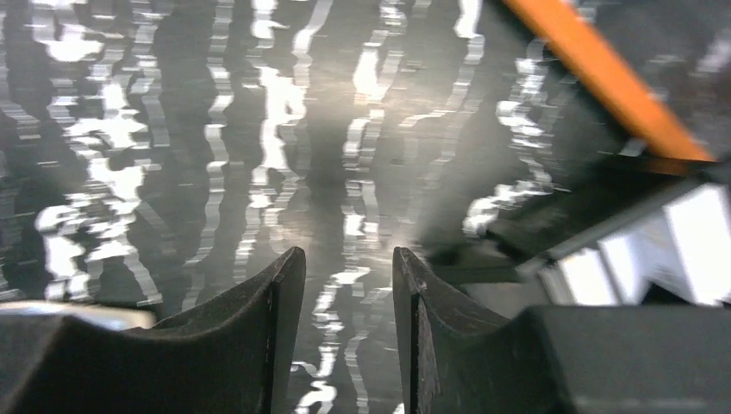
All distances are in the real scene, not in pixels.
How far do you reckon pixel x=640, y=226 is from pixel x=339, y=161? 20.4 cm
Check: pixel x=339, y=161 nearer than 60 cm to camera? yep
How much more distant than pixel x=251, y=310 is pixel x=88, y=83? 14.6 cm
How much distance separates the camera from pixel x=640, y=226? 24.3 cm
